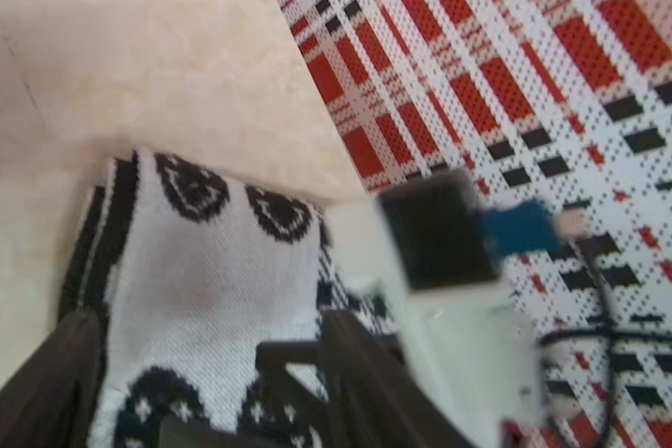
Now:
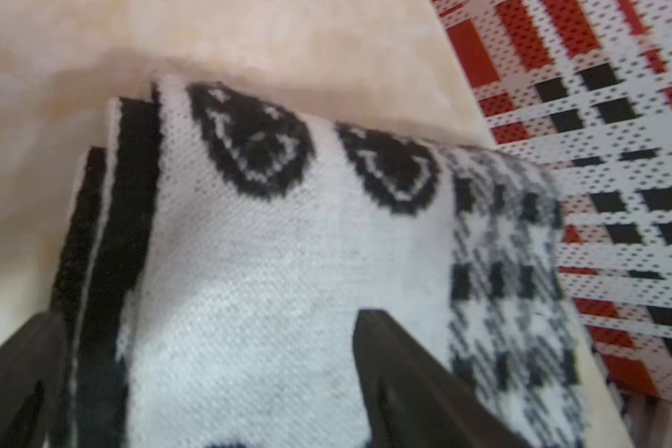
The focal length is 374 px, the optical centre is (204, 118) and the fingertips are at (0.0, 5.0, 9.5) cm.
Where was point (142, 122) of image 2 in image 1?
[127, 171]
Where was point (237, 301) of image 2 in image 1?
[176, 281]
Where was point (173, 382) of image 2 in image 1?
[135, 323]
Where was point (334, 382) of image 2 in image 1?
[233, 340]
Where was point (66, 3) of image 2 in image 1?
[84, 101]
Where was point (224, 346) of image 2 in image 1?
[167, 307]
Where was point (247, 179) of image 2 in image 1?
[186, 209]
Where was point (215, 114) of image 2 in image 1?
[170, 170]
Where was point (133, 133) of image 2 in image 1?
[122, 177]
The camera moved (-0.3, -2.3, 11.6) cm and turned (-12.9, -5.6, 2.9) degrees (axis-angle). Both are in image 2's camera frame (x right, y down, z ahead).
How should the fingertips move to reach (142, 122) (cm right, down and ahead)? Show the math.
Same point in image 1: (127, 171)
Lens distortion: small, but non-square pixels can throw off triangulation
Depth by eye ≈ 14.6 cm
Right of the camera = (x − centre x) × depth ÷ focal length = (142 − 204) × 14.6 ÷ 374 = -2.4 cm
Down from the camera = (y − centre y) × depth ÷ focal length = (122 − 118) × 14.6 ÷ 374 = 0.2 cm
Offset = (right, down, depth) − fingertips = (-2.4, 0.2, 14.6) − (0.0, 5.0, 9.5) = (-2.4, -4.8, 5.1) cm
Between the fingers? no
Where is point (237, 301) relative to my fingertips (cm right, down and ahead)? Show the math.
Same point in image 1: (176, 281)
Lens distortion: small
Without the rotation = (176, 281) rotated by (12.9, 5.6, -2.9) degrees = (219, 188)
Parallax in y = 188 − 301 = -113 px
Pixels from centre = 188 − 118 = 70 px
Depth = (focal length × move down − pixels from centre × move ahead) ÷ parallax = (374 × (-2.3) − 70 × 11.6) ÷ (-113) = (-860.2 − 812) ÷ (-113) = -1672.2 ÷ (-113) = 14.8 cm
Right of the camera ≈ 1.3 cm
Down from the camera ≈ 6.8 cm
Offset = (right, down, depth) − fingertips = (1.3, 6.8, 14.8) − (0.0, 5.0, 9.5) = (1.3, 1.8, 5.3) cm
Between the fingers? no
